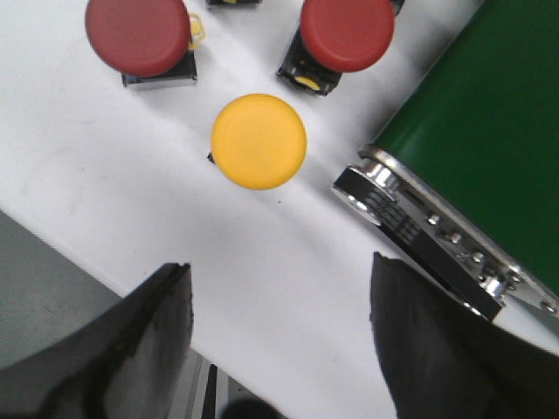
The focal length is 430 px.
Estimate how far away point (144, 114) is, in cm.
23.7
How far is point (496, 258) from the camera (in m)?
0.20
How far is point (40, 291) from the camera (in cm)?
102.6
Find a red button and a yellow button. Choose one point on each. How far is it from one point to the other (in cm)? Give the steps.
Red button: at (141, 37), depth ≈ 16.3 cm
Yellow button: at (258, 135), depth ≈ 17.0 cm
Offset across the image ≈ 5.7 cm
Depth offset = 17.0 - 16.3 = 0.7 cm
Straight-line distance = sqrt(offset across the image^2 + depth offset^2) = sqrt(5.7^2 + 0.7^2) = 5.7 cm
